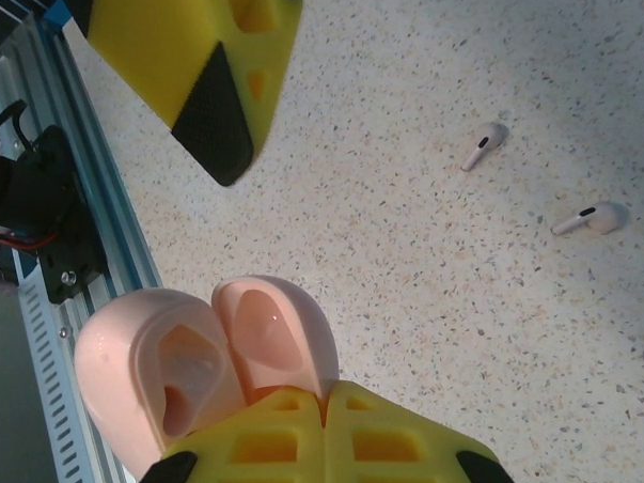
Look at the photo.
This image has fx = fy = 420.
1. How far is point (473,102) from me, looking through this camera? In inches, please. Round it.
11 inches
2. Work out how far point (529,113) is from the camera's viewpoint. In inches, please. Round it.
10 inches
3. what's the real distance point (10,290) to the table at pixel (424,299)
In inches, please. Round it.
17 inches
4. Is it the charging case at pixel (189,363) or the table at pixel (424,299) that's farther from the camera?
the table
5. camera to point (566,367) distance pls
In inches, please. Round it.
9 inches
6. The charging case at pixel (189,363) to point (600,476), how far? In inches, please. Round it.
9 inches
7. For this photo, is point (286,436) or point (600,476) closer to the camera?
point (286,436)
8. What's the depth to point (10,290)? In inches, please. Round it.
17 inches
